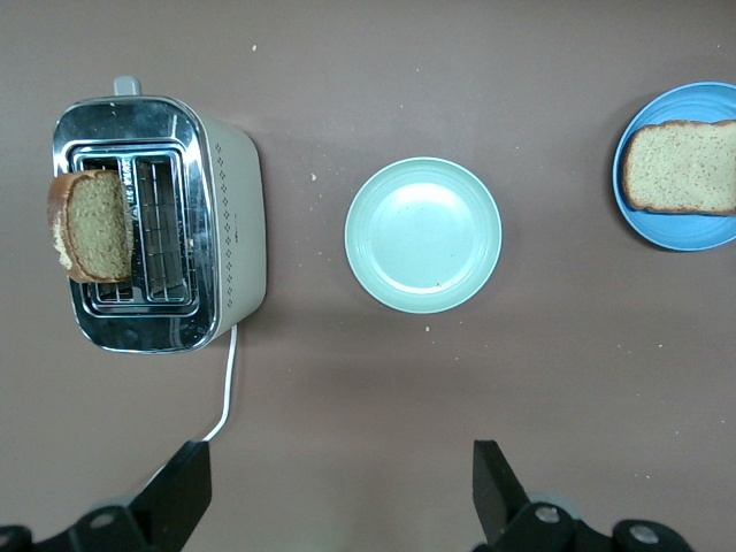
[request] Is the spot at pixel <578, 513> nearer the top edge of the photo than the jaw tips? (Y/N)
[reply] N
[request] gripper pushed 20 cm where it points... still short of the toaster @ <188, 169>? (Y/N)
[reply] Y
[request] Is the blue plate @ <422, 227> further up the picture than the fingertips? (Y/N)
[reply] Y
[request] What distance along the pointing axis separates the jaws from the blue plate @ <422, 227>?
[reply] About 42.9 cm
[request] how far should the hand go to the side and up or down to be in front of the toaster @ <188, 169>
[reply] 16.2 cm to the left and 14.4 cm up
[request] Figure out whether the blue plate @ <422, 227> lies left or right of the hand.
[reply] Right
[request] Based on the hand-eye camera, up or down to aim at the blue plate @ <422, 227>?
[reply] Up
